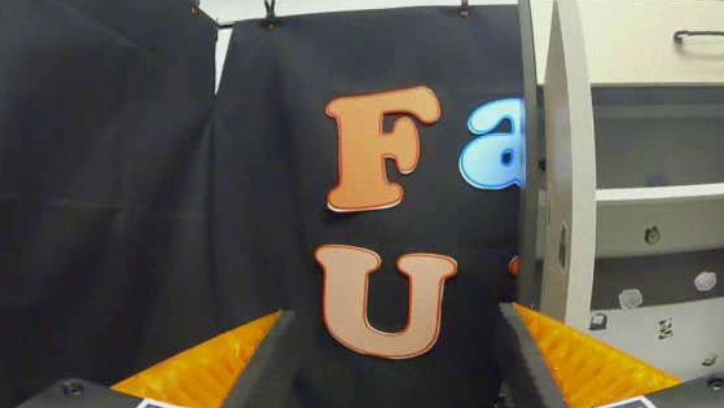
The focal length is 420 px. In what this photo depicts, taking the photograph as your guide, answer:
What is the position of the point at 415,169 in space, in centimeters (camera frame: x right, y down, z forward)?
(6.2, -4.5, 47.7)

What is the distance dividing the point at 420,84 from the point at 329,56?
0.446 ft

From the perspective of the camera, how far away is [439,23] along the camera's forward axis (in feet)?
1.581

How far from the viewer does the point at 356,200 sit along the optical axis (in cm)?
49.6

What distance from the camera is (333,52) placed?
519mm

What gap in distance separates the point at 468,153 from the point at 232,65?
15.09 inches

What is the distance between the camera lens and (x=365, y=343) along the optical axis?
480mm

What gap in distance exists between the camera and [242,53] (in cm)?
56.9

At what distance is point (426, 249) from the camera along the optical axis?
0.467 meters

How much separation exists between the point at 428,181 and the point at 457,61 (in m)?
0.173

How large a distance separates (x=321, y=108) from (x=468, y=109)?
0.616ft

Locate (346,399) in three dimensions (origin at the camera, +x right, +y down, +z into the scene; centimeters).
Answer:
(-2.4, 29.4, 48.9)

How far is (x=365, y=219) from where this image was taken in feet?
1.611

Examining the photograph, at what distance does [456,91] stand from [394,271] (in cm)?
25.2

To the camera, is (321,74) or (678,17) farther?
(321,74)

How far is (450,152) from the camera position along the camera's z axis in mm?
463

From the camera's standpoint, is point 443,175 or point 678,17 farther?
point 443,175

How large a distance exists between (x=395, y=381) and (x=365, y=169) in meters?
0.304

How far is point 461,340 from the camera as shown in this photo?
17.80 inches

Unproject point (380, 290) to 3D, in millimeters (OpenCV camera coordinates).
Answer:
(20, 117, 479)
